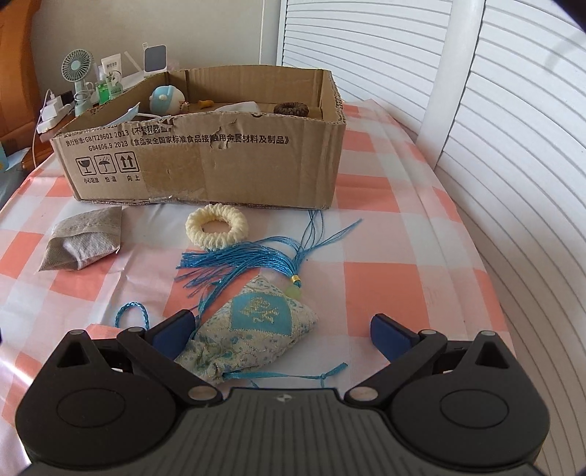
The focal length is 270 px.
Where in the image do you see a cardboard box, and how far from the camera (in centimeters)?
[205,161], 18.5 centimeters

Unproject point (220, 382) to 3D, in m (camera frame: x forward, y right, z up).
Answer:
(0.123, -0.032, -0.066)

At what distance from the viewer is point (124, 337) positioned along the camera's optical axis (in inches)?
3.26

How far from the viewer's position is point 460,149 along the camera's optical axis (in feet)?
0.94

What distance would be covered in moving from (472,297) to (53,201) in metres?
0.42

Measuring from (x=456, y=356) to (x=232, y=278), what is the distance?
0.447 ft

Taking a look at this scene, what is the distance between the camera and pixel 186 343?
0.12 m

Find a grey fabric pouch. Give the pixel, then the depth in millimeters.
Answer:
(82,238), 165 millimeters

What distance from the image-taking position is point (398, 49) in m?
0.35

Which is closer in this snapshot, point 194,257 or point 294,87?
point 194,257

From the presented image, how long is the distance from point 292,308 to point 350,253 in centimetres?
7.2

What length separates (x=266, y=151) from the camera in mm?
177

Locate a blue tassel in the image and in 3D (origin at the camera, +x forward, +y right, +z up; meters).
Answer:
(238, 264), at (0.182, -0.031, -0.009)

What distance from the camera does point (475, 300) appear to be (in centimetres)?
16.5

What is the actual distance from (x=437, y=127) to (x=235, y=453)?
1.334 feet

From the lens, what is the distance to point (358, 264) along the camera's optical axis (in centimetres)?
18.5

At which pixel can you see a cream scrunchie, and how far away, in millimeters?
(216, 227), 199 millimeters

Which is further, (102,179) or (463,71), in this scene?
(463,71)

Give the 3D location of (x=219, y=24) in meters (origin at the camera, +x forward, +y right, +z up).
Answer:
(0.686, -0.226, 0.789)

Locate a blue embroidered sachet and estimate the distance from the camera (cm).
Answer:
(256, 326), 13.0 cm

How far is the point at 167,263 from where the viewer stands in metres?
0.18

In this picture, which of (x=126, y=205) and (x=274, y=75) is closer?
(x=126, y=205)
